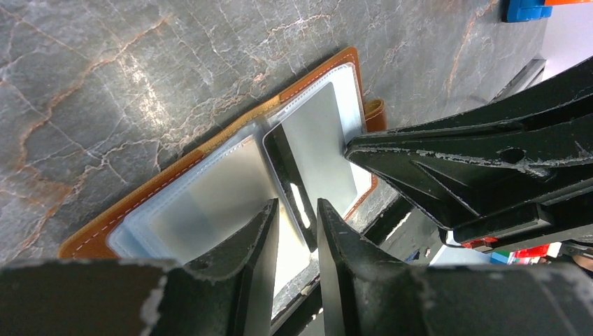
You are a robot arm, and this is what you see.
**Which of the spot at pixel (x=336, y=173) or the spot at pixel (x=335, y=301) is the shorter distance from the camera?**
the spot at pixel (x=335, y=301)

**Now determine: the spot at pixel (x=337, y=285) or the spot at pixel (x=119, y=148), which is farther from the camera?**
the spot at pixel (x=119, y=148)

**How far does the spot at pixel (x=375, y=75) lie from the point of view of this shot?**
approx. 19.4 centimetres

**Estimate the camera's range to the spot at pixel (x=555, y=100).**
approx. 13.5 centimetres

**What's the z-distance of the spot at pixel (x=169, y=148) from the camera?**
approx. 11.6 centimetres

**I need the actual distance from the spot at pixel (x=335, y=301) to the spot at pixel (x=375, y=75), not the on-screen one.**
approx. 15.7 centimetres

